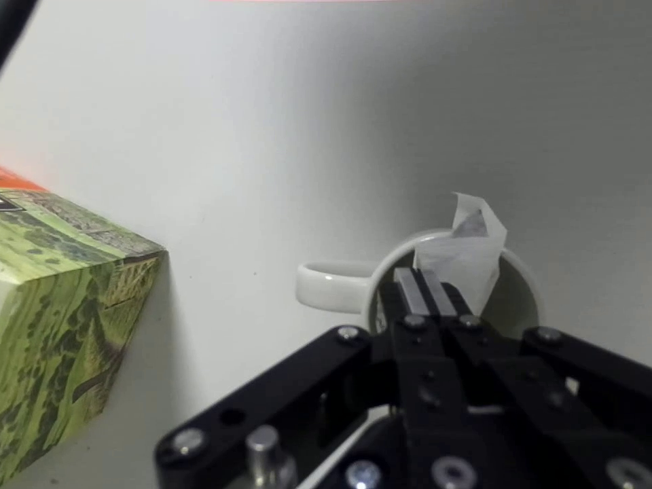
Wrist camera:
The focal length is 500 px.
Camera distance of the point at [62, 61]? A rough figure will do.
The point at [62, 61] sits about 312 millimetres away.

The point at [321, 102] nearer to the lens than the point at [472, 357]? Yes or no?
no

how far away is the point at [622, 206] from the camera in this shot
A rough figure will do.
Looks like 270 millimetres.

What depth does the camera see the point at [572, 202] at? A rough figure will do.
It's 274 millimetres away.

